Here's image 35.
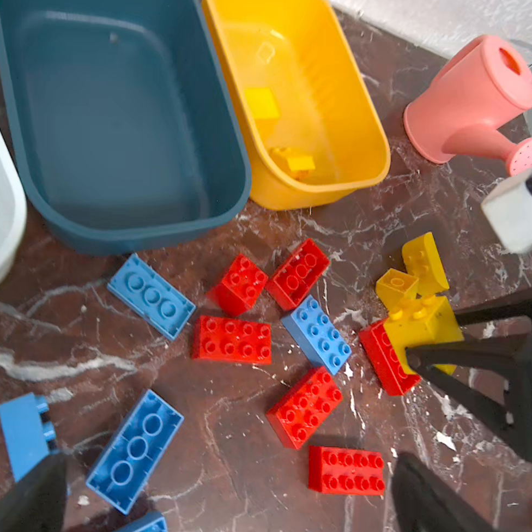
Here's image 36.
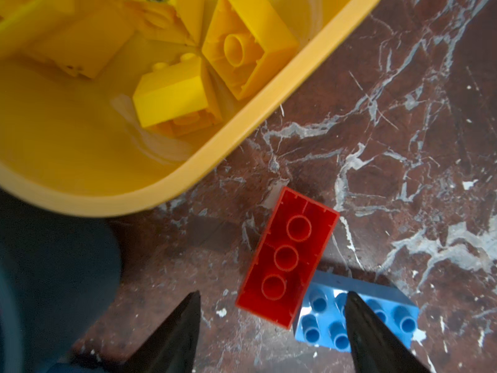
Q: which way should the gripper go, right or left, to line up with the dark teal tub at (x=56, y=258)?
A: Left
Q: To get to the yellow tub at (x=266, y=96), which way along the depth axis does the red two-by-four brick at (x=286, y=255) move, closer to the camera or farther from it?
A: Closer
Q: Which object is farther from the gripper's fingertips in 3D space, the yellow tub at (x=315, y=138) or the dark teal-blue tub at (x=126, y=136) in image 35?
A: The yellow tub
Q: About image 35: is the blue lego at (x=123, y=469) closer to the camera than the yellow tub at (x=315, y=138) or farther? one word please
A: Closer
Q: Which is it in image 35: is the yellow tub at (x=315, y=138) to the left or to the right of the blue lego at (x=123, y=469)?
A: Right
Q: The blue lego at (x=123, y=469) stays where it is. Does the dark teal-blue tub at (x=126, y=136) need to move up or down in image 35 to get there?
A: Down
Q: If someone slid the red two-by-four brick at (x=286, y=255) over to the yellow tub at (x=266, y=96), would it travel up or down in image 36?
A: Up
